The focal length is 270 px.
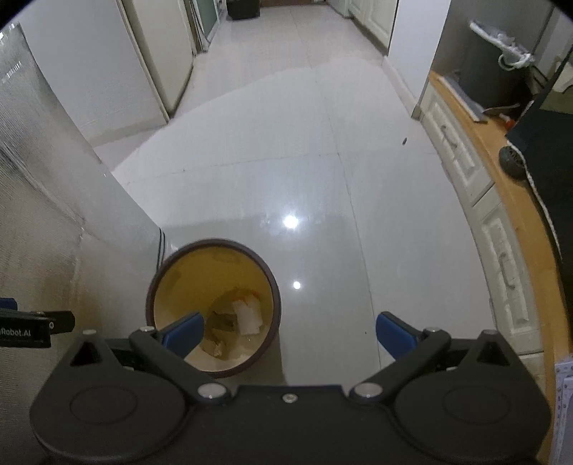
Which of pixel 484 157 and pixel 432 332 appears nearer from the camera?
pixel 432 332

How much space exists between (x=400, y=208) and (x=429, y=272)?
0.730 feet

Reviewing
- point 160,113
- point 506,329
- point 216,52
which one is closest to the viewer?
point 506,329

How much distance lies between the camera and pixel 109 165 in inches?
36.26

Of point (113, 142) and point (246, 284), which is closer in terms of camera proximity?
point (246, 284)

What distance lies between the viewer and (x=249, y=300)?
662 mm

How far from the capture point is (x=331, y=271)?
2.364ft

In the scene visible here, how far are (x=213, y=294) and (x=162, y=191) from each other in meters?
0.45

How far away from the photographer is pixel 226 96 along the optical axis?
1.04m

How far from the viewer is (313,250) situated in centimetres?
74.6

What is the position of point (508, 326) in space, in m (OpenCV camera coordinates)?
(0.619, 0.226, 0.559)

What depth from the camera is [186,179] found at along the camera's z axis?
2.816 ft

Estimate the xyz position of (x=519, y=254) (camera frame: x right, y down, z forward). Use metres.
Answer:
(0.591, 0.015, 0.510)

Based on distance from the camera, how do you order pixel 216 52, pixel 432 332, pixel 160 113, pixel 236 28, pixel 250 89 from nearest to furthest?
pixel 432 332, pixel 160 113, pixel 250 89, pixel 216 52, pixel 236 28

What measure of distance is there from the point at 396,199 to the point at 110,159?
1.18 meters

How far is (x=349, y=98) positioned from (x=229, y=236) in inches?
31.13

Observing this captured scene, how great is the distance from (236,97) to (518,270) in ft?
4.06

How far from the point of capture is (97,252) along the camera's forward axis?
1.373 ft

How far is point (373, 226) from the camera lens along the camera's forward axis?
2.530 ft

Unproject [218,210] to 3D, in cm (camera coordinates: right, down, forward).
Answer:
(-23.2, -11.8, 80.4)

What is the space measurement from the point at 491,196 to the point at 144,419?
0.85 m

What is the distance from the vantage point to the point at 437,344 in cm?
7.6

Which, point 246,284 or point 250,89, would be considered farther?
point 250,89
